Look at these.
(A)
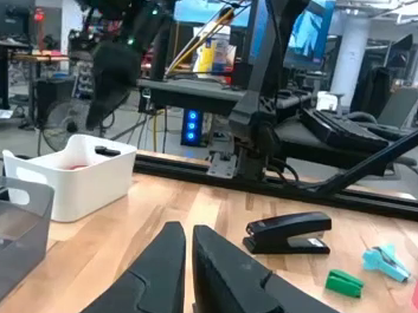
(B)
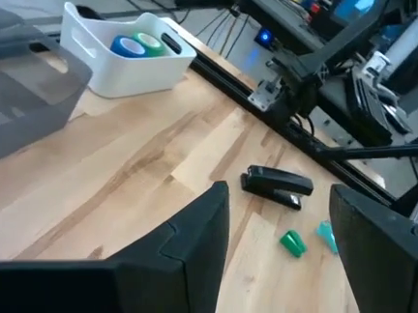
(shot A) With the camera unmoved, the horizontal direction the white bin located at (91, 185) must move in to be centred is right.
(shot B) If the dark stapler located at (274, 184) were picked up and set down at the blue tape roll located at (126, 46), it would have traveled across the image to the left.
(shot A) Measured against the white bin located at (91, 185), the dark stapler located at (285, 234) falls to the right in the image.
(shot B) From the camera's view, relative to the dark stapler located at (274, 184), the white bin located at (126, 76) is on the left.
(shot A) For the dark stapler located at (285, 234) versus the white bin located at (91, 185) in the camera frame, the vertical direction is down.
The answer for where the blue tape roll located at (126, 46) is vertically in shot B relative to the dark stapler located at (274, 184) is up.
